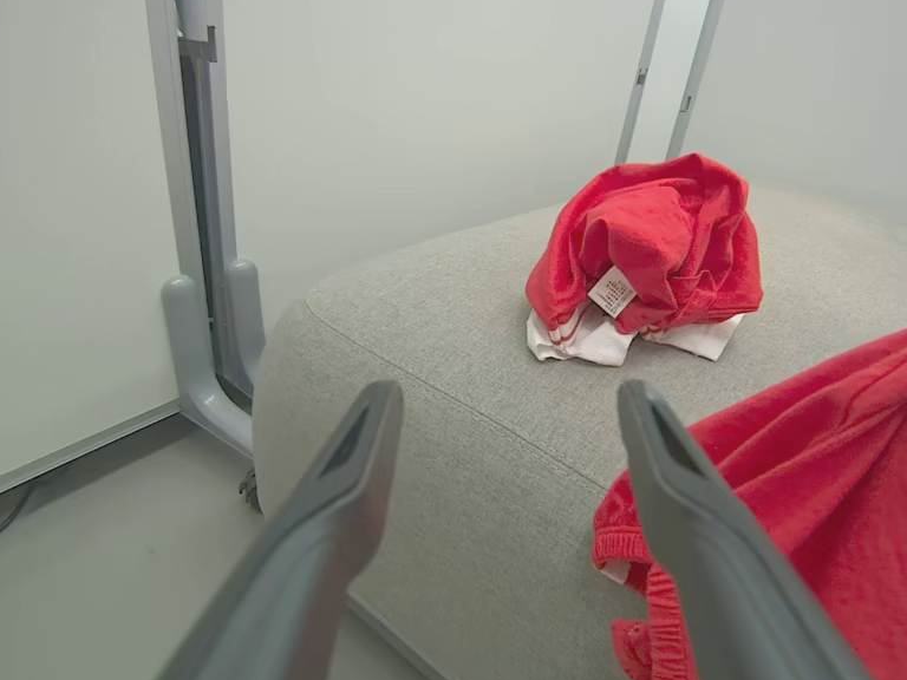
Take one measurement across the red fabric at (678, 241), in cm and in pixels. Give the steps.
Real size ≈ 15.1 cm
Endpoints: (540, 260), (754, 231)
Size in pixels = √((754 − 540)² + (260 − 231)²) = 216 px
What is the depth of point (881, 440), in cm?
16.7
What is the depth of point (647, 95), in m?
1.407
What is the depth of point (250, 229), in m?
0.709
